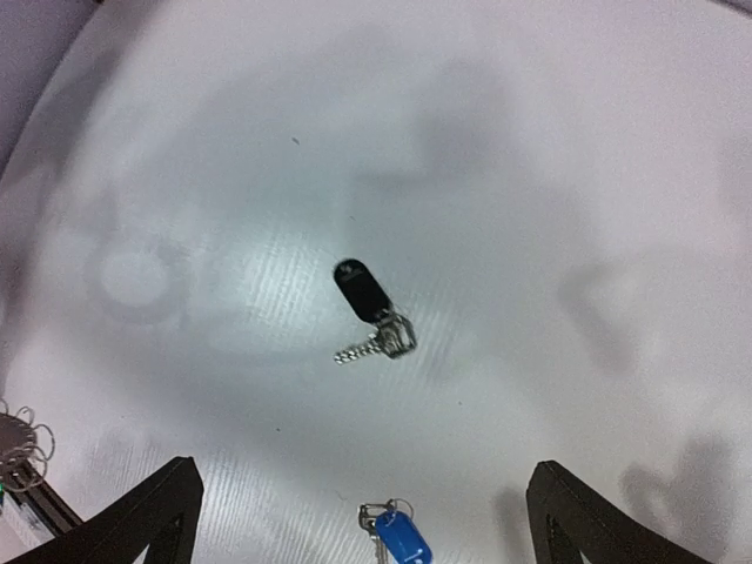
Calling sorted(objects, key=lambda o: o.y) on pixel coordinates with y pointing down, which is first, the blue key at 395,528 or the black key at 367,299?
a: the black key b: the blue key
a: the black key
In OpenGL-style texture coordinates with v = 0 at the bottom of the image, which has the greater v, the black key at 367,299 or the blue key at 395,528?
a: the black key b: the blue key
a: the black key
